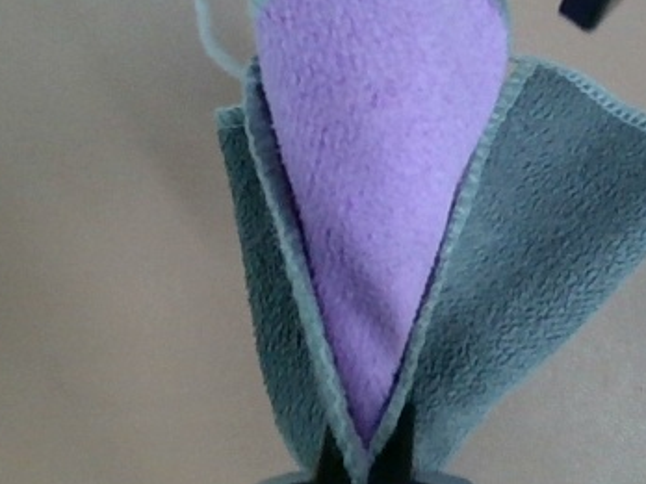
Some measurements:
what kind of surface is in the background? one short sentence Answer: It's a plain, light brown or beige surface.
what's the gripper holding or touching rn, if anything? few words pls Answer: a two-tone fuzzy cloth
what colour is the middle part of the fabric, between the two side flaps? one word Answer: Purple
Quick one: depth of the towel at x=381, y=214? Give it in centimetres. Just the number. Answer: 16.3
